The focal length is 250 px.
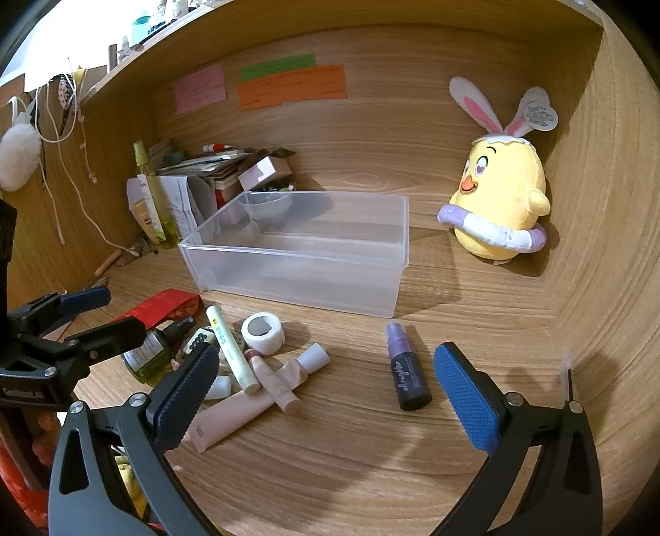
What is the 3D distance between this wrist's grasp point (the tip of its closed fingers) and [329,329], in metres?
0.123

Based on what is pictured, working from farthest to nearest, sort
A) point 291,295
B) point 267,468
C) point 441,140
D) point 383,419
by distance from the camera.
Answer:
point 441,140
point 291,295
point 383,419
point 267,468

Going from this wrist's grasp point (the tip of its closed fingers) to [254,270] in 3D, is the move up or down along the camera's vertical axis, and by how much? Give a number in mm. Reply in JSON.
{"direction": "up", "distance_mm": 40}

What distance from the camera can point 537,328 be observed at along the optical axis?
21.0cm

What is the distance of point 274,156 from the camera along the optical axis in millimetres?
400

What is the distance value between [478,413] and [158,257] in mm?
501

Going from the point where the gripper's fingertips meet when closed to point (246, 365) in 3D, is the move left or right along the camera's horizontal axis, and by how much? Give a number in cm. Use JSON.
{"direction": "left", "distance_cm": 6.8}

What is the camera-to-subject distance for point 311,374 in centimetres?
21.1

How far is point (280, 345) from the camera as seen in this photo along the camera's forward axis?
0.234 metres

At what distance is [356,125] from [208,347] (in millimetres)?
401

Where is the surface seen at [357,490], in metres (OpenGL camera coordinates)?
(0.022, -0.151, -0.127)

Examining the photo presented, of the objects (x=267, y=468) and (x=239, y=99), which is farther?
(x=239, y=99)

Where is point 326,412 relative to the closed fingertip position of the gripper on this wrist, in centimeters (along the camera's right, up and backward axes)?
(0.0, -7.4, -5.2)

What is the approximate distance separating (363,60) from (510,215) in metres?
0.315

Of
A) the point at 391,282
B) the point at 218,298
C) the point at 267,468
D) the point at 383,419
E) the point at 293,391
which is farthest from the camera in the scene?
the point at 218,298

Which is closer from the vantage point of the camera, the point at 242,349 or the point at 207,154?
the point at 242,349

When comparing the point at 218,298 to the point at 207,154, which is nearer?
the point at 218,298

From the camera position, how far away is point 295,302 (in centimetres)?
27.7

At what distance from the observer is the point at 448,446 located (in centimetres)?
14.3

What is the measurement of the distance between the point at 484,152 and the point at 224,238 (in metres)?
0.372

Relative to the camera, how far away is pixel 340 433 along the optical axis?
0.166 metres

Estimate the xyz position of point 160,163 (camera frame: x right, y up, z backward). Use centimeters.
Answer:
(-35.1, 23.4, -41.8)

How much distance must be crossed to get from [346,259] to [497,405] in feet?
0.564

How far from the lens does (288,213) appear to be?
1.251ft

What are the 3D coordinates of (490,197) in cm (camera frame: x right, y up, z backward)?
(19.3, 9.0, -24.4)

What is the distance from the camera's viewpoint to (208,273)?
0.287 meters

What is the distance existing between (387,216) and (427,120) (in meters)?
0.180
